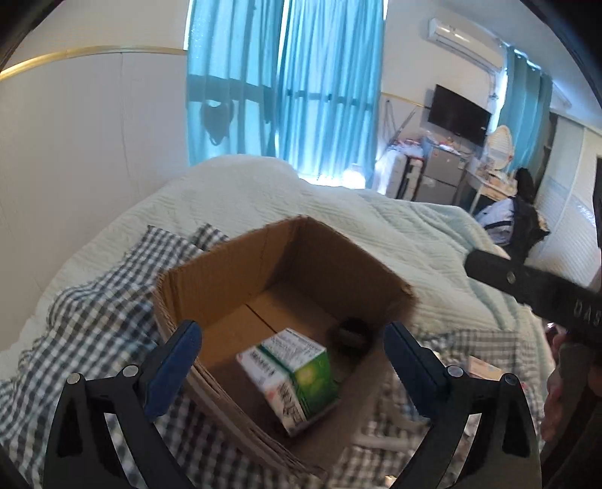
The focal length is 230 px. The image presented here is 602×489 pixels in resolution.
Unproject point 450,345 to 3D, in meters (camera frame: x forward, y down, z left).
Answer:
(0.365, 0.177, -0.317)

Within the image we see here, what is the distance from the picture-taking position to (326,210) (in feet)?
2.117

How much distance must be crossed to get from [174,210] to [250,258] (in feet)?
0.999

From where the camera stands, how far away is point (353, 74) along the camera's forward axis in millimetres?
1668

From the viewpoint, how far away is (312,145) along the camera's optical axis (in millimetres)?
2214

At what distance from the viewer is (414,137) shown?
1868 mm

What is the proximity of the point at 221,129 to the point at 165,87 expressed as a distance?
594mm

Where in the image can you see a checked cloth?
(86, 312)

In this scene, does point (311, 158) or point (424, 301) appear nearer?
point (424, 301)

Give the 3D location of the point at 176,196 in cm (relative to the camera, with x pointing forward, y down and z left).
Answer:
(54.1, -16.1, 30.6)

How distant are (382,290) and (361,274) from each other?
0.041m

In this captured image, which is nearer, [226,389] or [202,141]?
[226,389]

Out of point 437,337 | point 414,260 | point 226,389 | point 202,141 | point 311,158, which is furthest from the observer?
point 311,158

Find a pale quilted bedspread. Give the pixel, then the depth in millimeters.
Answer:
(376,226), 644 millimeters

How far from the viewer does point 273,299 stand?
1.336ft

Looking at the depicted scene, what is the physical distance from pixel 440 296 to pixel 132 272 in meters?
0.594

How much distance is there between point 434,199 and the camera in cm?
188.0

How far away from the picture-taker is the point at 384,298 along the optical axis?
1.081ft

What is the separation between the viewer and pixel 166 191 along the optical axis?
0.551m

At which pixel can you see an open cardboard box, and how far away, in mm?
(210, 271), 268 mm
